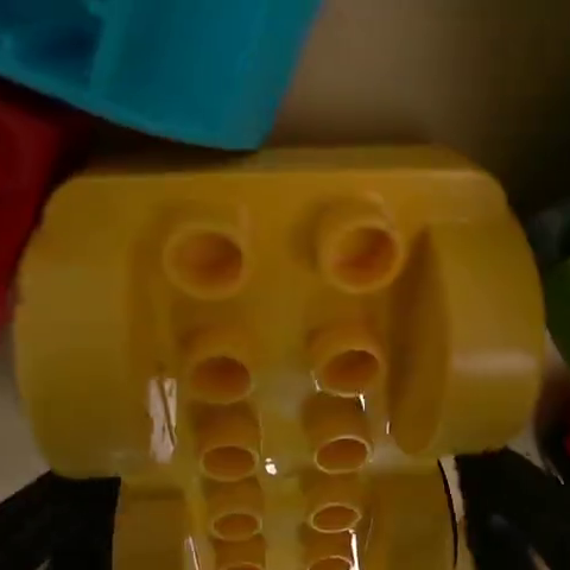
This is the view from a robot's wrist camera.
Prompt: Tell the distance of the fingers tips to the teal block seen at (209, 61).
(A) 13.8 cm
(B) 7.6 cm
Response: B

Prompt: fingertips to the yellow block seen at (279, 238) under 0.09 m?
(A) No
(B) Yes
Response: B

